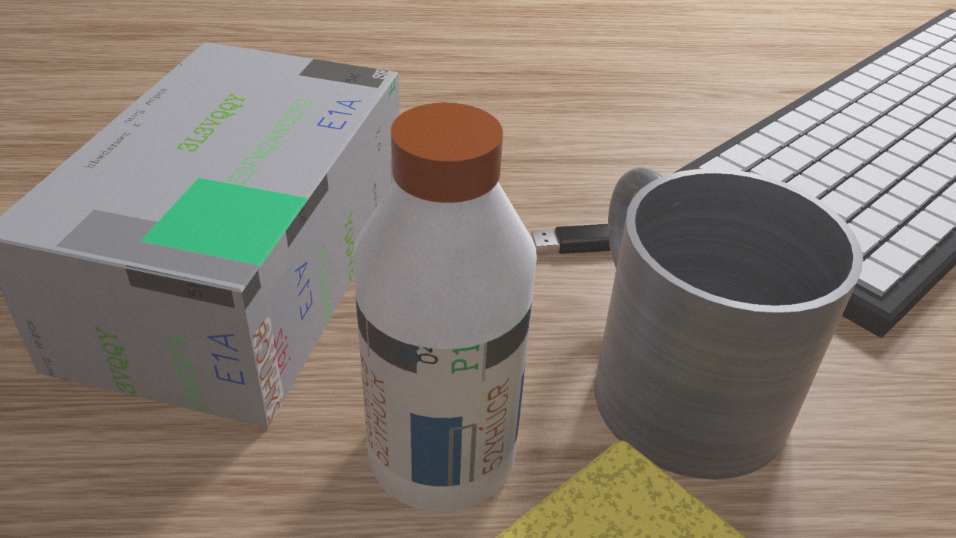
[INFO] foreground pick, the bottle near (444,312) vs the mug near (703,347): The bottle
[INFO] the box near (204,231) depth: 29.1 centimetres
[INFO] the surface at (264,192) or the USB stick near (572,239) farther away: The USB stick near (572,239)
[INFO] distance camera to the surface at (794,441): 31.9 centimetres
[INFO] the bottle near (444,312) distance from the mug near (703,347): 9.0 centimetres
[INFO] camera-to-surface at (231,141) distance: 33.6 centimetres
